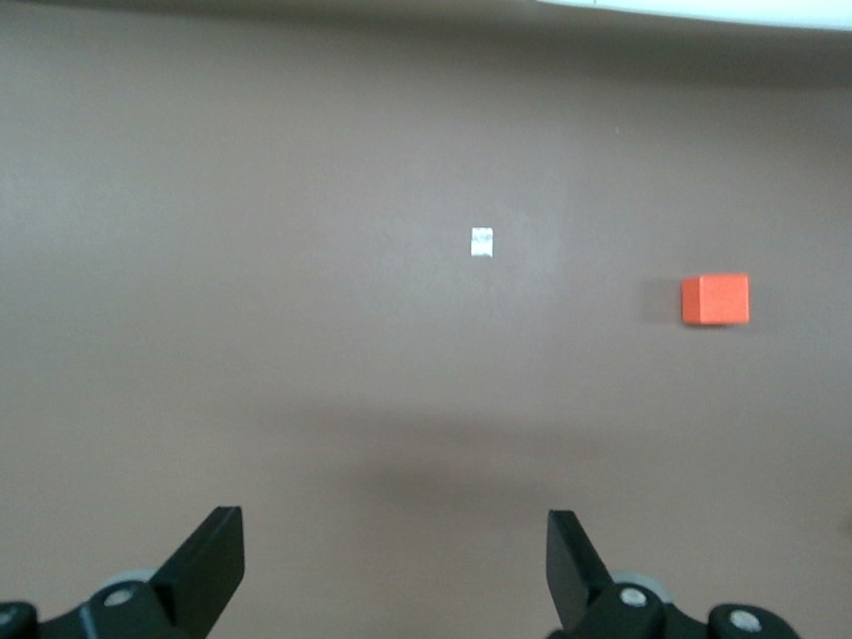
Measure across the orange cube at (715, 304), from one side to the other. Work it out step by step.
True size: about 5.3 cm
Edges: (715, 274), (715, 325)
Size in pixels = 325 - 274 = 51 px
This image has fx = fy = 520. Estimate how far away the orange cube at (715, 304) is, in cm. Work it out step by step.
Depth = focal length * true size / size in pixels = 520 * 5.3 / 51 = 54.0 cm
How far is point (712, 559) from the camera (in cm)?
58.4
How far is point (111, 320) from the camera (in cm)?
62.9
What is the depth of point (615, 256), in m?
0.582
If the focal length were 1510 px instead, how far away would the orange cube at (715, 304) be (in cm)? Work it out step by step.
Depth = focal length * true size / size in pixels = 1510 * 5.3 / 51 = 156.9 cm
